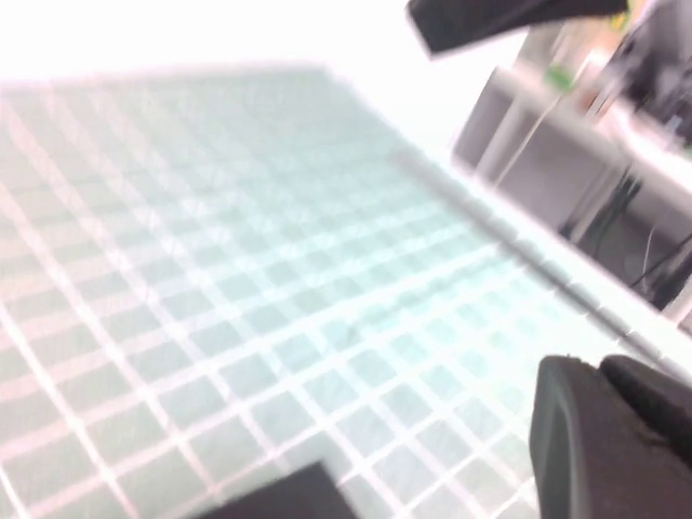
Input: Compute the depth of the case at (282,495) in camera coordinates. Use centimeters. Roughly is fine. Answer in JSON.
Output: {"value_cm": 36}
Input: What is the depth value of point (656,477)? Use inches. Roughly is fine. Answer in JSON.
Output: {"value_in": 3}
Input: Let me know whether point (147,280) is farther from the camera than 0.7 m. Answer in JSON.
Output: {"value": false}
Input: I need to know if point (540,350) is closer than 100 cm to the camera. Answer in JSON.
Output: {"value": true}
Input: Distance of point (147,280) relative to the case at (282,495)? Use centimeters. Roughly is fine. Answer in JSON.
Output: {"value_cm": 21}
